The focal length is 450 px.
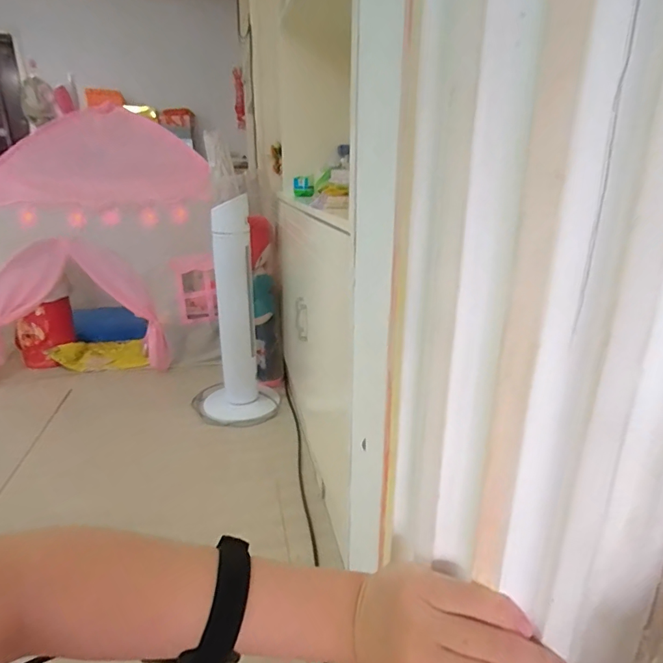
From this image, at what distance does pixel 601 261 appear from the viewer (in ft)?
0.594

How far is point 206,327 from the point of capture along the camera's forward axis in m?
2.104

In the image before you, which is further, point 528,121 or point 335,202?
point 335,202

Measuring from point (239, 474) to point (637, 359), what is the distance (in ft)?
4.805

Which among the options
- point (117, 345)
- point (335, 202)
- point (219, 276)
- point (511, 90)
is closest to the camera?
point (511, 90)

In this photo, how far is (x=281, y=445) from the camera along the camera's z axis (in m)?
1.576

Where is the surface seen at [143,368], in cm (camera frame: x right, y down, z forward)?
(-88.4, 17.6, 213.4)

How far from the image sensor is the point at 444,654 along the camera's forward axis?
0.764 feet

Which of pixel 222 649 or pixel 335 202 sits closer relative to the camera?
pixel 222 649

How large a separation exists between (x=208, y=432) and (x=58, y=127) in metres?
1.362

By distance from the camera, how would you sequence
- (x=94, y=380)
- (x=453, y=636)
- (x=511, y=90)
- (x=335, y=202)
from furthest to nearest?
1. (x=94, y=380)
2. (x=335, y=202)
3. (x=453, y=636)
4. (x=511, y=90)

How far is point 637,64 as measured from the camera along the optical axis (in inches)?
6.24

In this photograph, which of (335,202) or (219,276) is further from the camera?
(219,276)

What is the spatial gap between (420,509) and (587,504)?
95 mm

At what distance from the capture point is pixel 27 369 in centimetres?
206.1

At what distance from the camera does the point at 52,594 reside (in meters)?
0.259

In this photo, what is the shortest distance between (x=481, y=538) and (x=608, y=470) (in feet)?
0.245

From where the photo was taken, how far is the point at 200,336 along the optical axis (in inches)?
82.71

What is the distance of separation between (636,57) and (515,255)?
7.7 cm

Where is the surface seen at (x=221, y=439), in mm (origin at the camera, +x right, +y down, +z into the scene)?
(-403, 398, 1671)

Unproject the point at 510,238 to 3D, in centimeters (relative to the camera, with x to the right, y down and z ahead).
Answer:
(7.7, -4.0, 19.5)

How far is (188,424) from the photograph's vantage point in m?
1.786

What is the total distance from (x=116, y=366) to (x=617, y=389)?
2.254 metres
